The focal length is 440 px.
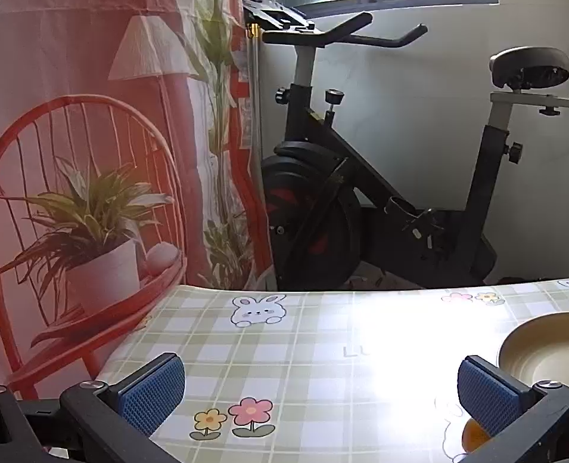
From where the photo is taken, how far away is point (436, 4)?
1171 mm

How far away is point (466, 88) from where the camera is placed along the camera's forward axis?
120.9 centimetres

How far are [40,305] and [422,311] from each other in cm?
50.2

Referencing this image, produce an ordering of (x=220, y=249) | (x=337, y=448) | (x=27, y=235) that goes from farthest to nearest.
(x=220, y=249) → (x=27, y=235) → (x=337, y=448)

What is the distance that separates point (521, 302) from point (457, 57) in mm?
950

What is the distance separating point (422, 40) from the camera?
121.9 cm

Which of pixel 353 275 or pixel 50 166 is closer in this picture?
pixel 50 166

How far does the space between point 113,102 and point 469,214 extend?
846 mm

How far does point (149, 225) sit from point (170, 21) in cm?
38.5

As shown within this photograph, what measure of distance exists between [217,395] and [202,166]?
598 mm

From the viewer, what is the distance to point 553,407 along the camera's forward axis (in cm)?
7.9

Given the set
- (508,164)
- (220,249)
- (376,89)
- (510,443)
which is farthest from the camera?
(376,89)

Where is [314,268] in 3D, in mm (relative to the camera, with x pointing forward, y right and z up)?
(1373, 91, -115)

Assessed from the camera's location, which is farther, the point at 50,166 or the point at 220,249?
the point at 220,249

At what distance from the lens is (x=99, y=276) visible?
2.063 ft

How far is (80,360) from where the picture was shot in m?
0.601

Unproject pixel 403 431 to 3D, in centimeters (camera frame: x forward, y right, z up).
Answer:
(32.8, 9.5, -16.2)

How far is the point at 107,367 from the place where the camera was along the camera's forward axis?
461 mm

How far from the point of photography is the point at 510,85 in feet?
2.881

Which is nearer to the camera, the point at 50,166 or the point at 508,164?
the point at 50,166

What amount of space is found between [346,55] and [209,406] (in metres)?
1.267

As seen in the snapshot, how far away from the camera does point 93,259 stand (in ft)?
2.031

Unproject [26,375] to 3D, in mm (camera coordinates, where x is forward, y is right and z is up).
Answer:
(516, -359, -191)
